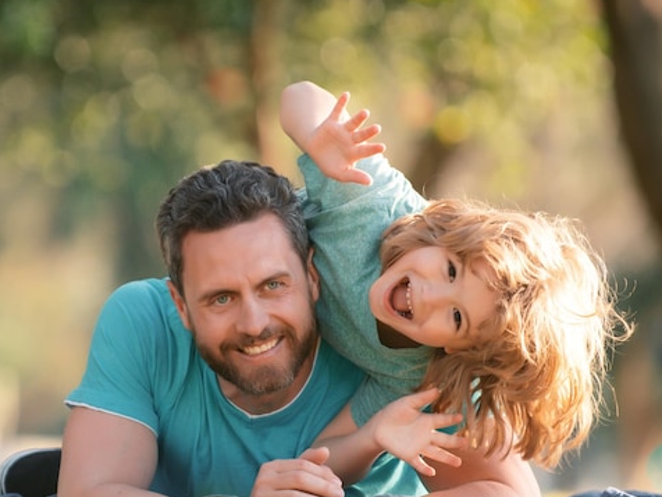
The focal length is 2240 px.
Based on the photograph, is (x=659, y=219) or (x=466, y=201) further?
(x=659, y=219)

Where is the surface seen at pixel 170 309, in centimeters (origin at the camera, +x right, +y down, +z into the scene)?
(-53, 20, 742)

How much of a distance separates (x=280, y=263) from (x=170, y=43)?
1208cm

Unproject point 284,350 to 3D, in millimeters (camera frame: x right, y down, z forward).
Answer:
(-141, 307, 6779)

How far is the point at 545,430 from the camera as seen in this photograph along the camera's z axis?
6694 mm

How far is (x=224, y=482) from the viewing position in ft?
23.5

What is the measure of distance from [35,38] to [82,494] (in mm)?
8826

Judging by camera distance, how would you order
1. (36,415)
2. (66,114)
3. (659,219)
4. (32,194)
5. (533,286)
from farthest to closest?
(36,415)
(32,194)
(66,114)
(659,219)
(533,286)

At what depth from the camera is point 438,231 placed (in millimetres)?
6632

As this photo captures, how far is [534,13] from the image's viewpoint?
1711 cm

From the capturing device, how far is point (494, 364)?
6.56 metres

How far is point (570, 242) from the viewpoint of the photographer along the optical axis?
6.97 metres

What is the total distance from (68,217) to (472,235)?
38.0 m

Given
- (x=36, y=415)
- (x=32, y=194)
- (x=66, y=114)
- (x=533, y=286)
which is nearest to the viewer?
(x=533, y=286)

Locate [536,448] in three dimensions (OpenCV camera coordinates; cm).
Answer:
(61, 60, 669)

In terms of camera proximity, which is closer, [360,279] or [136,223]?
[360,279]

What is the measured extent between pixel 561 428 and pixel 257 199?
115cm

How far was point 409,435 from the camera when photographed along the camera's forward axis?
624 cm

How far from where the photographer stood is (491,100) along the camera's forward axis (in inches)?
728

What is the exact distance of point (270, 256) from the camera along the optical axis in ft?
21.9

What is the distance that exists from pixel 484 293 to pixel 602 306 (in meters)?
0.59

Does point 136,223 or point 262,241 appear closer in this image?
point 262,241

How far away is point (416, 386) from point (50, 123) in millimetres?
12393
